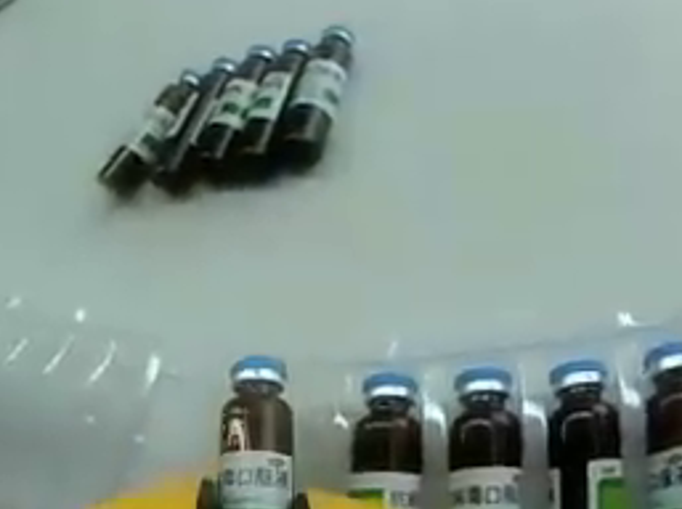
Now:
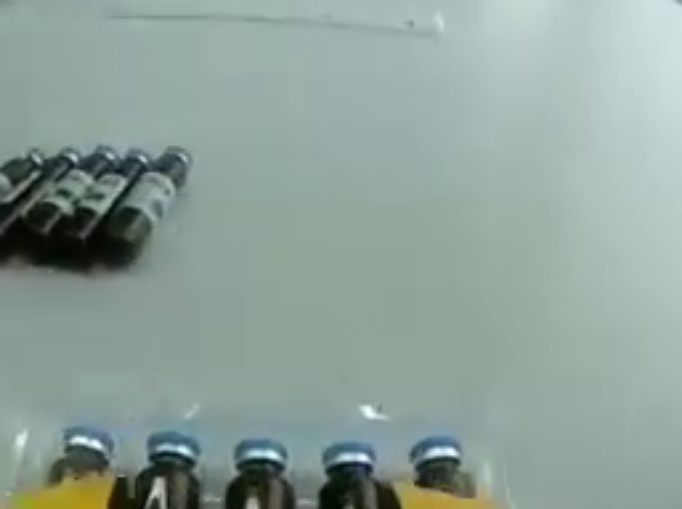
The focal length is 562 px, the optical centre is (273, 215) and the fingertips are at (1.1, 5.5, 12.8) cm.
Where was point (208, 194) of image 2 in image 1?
[380, 68]
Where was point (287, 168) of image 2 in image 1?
[454, 20]
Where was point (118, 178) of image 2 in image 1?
[281, 77]
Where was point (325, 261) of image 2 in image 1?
[519, 119]
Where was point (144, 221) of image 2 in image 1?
[320, 115]
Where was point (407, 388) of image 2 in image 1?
[633, 276]
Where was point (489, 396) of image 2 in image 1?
out of view
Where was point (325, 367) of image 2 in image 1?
[542, 249]
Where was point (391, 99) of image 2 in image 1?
out of view
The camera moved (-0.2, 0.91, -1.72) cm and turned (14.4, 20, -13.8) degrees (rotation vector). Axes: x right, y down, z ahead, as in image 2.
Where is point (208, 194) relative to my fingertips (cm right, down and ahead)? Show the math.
In image 1: (380, 68)
Lens distortion: too large to triangulate
Estimated depth ≈ 25.9 cm
Right of the camera = (x − centre x) × depth / focal length = (208 − 273) × 25.9 / 562 = -3.0 cm
Down from the camera = (y − centre y) × depth / focal length = (194 − 215) × 25.9 / 562 = -1.0 cm
From the fingertips = (right, down, depth) − fingertips = (-3.0, -1.0, 25.9) − (1.1, 5.5, 12.8) = (-4.1, -6.5, 13.1) cm
Between the fingers? no
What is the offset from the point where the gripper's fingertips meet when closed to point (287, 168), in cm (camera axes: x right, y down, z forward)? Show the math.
In image 1: (454, 20)
Lens distortion: too large to triangulate
Estimated depth ≈ 27.7 cm
Right of the camera = (x − centre x) × depth / focal length = (287 − 273) × 27.7 / 562 = 0.7 cm
Down from the camera = (y − centre y) × depth / focal length = (168 − 215) × 27.7 / 562 = -2.3 cm
From the fingertips = (right, down, depth) − fingertips = (0.7, -2.3, 27.7) − (1.1, 5.5, 12.8) = (-0.4, -7.8, 14.9) cm
Between the fingers? no
